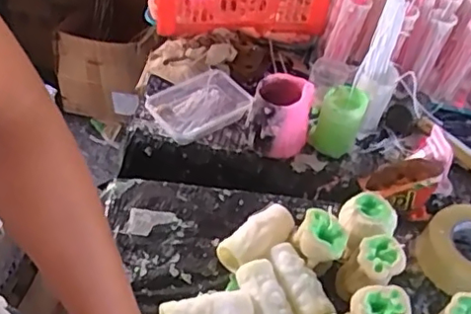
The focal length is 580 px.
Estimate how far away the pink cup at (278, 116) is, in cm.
91.2
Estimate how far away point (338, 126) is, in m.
0.897
